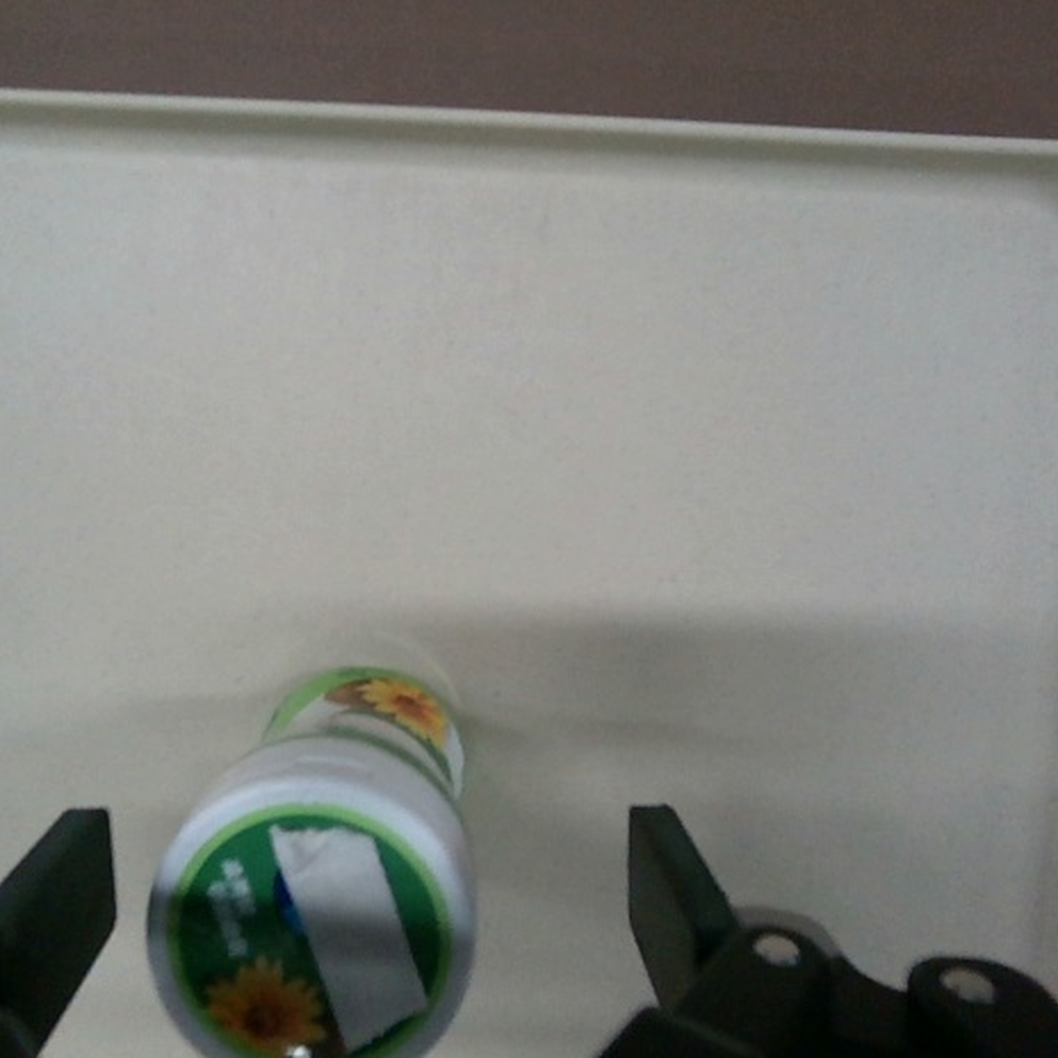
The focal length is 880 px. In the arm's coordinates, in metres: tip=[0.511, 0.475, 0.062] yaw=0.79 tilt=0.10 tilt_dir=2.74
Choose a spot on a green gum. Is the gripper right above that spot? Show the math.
Green gum: pixel (324, 910)
Where the gripper would land: (375, 813)
Error right in the picture ~ -0.004 m
Error up in the picture ~ -0.004 m
Picture right, in the arm's axes = (cos(yaw), sin(yaw)) = (cos(0.79), sin(0.79)) = (0.704, 0.710)
Picture up, in the arm's axes = (-sin(yaw), cos(yaw)) = (-0.710, 0.704)
Move = error right * picture right + error up * picture up = -0.004 * (0.704, 0.710) + (-0.004) * (-0.710, 0.704) = (0.000, -0.006) m
Target = tip + move = (0.511, 0.475) + (0.000, -0.006) = (0.511, 0.469) m
Length of the move = sqrt(0.000**2 + (-0.006)**2) = 0.006 m
Lined up (within 0.02 m)? 0.006 < 0.02, so yes
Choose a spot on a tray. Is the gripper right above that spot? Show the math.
Tray: pixel (783, 418)
Where the gripper would land: (375, 813)
Error right in the picture ~ 0.096 m
Error up in the picture ~ 0.072 m
Picture right, in the arm's axes = (cos(yaw), sin(yaw)) = (cos(0.79), sin(0.79)) = (0.704, 0.710)
Picture up, in the arm's axes = (-sin(yaw), cos(yaw)) = (-0.710, 0.704)
Move = error right * picture right + error up * picture up = 0.096 * (0.704, 0.710) + 0.072 * (-0.710, 0.704) = (0.016, 0.119) m
Target = tip + move = (0.511, 0.475) + (0.016, 0.119) = (0.527, 0.594) m
Length of the move = sqrt(0.016**2 + 0.119**2) = 0.120 m
Lined up (within 0.02 m)? 0.120 >= 0.02, so no
